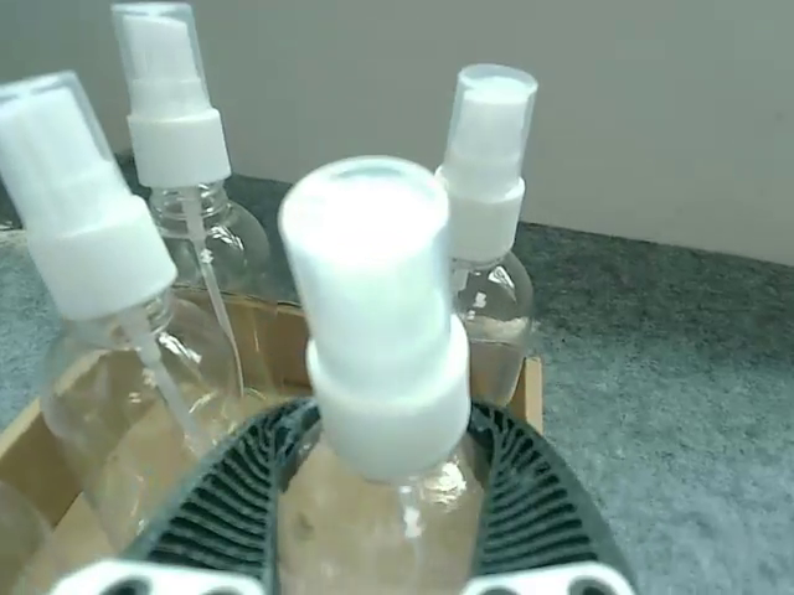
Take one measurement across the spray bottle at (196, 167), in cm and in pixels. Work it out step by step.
True span ≈ 2.3 cm
Endpoints: (142, 185), (227, 157)
Apparent span = √((227 - 142)² + (185 - 157)²) = 89 px
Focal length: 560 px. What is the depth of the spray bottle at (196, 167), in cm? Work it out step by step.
Depth = focal length × true span / apparent span = 560 × 2.3 / 89 = 14.5 cm
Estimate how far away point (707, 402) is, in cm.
24.7
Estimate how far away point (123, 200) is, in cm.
10.5
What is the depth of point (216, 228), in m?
0.15
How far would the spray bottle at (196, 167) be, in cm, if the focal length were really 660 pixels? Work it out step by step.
Depth = focal length × true span / apparent span = 660 × 2.3 / 89 = 17.1 cm
